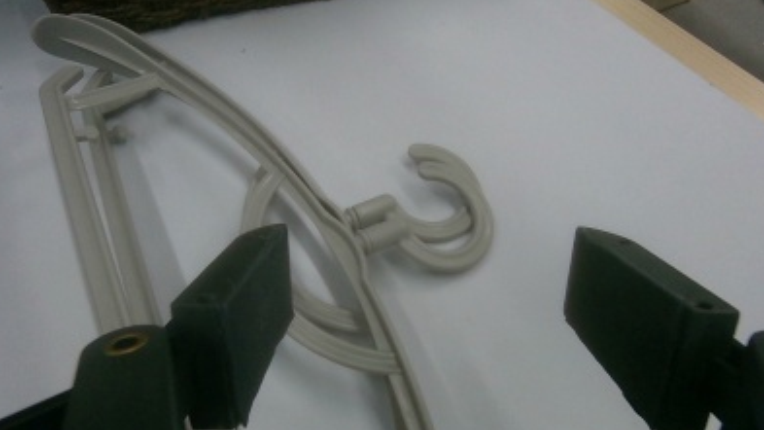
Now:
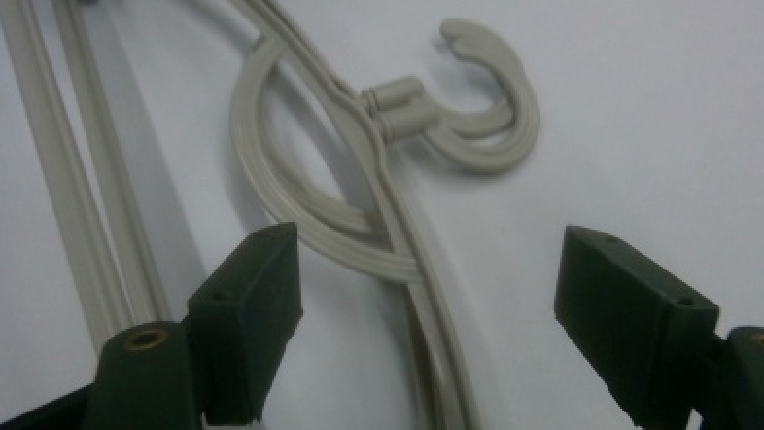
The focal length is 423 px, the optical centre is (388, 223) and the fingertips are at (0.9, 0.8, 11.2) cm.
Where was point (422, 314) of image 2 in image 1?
[402, 401]
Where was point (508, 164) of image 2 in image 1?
[469, 263]
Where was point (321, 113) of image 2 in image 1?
[314, 231]
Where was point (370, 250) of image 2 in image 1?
[355, 347]
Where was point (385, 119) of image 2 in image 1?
[366, 235]
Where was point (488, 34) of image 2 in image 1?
[448, 155]
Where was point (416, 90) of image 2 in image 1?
[391, 205]
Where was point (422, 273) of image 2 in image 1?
[400, 365]
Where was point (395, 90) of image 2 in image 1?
[373, 207]
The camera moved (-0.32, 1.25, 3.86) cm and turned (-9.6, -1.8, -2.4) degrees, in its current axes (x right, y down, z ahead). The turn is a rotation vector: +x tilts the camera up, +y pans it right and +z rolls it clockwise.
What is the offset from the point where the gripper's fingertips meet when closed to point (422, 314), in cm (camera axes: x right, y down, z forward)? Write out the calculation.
Same point in image 1: (402, 401)
Lens distortion: small, but the point shifts too little to triangulate reliably
Estimated depth ≈ 15.2 cm
Right of the camera = (x − centre x) × depth / focal length = (422 − 388) × 15.2 / 423 = 1.2 cm
Down from the camera = (y − centre y) × depth / focal length = (314 − 223) × 15.2 / 423 = 3.3 cm
From the fingertips = (right, down, depth) − fingertips = (1.2, 3.3, 15.2) − (0.9, 0.8, 11.2) = (0.3, 2.5, 4.0) cm
Between the fingers? no
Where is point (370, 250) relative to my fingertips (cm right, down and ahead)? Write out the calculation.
Same point in image 1: (355, 347)
Lens distortion: small
Corrected for the turn = (355, 347) rotated by (9.6, 1.8, 2.4) degrees = (366, 272)
Disparity in y = 272 − 250 = 22 px
Pixels from centre = 272 − 223 = 49 px
Depth = (focal length × move down − pixels from centre × move ahead) / disparity = (423 × 1.25 − 49 × 3.86) / 22 = (528.75 − 189.14) / 22 = 339.61 / 22 = 15.4 cm
Right of the camera = (x − centre x) × depth / focal length = (370 − 388) × 15.4 / 423 = -0.7 cm
Down from the camera = (y − centre y) × depth / focal length = (250 − 223) × 15.4 / 423 = 1.0 cm
From the fingertips = (right, down, depth) − fingertips = (-0.7, 1.0, 15.4) − (0.9, 0.8, 11.2) = (-1.6, 0.2, 4.2) cm
Between the fingers? no
